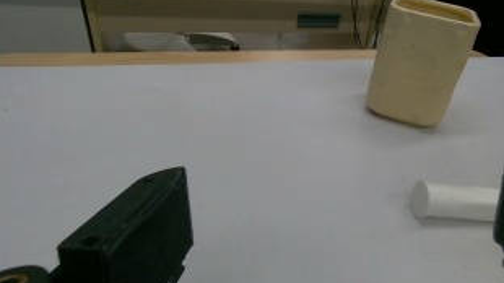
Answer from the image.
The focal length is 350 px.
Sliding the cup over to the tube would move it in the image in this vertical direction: down.
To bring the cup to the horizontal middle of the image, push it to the left.
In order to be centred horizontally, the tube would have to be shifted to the left.
